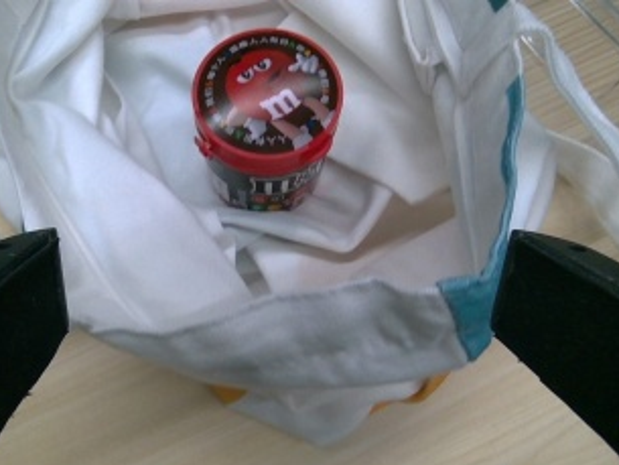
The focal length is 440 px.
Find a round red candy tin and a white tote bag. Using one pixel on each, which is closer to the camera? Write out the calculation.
Round red candy tin: at (266, 80), depth ≈ 18.4 cm
White tote bag: at (315, 305), depth ≈ 13.3 cm
Comparison: 13.3 < 18.4
Closer to the camera: white tote bag
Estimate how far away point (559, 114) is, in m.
0.266
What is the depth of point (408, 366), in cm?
14.0
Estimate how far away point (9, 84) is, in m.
0.209
